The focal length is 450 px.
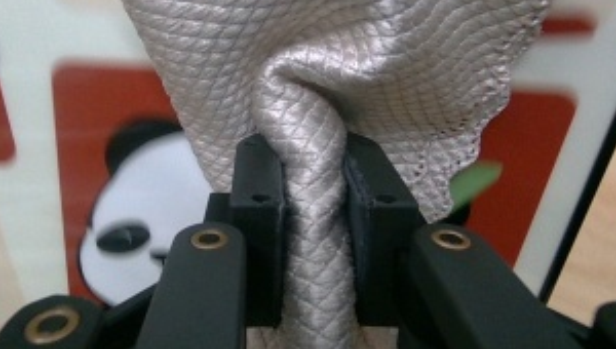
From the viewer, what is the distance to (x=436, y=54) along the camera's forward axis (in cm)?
8.9

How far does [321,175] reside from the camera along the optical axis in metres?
0.088

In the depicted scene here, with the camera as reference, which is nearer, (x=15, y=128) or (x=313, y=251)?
(x=313, y=251)

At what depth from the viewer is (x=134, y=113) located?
0.375 ft

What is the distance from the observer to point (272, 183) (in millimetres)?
80

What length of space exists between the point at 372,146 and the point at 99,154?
76mm

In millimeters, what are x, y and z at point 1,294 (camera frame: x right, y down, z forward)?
(-108, 43, 148)

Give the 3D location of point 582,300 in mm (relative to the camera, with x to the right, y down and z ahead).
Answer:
(149, 69, 265)

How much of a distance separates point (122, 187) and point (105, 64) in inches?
1.44

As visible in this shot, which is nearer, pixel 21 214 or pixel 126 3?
pixel 126 3

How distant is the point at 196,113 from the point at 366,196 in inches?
1.57

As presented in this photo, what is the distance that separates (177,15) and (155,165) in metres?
0.054

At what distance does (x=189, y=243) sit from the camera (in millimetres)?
68

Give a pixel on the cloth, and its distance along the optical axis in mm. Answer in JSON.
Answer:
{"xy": [339, 37], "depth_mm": 87}

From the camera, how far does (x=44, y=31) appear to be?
10.3 centimetres

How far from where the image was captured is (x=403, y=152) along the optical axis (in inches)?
4.11

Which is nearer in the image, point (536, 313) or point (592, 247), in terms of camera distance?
point (536, 313)

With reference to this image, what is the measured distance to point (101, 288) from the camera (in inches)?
5.60
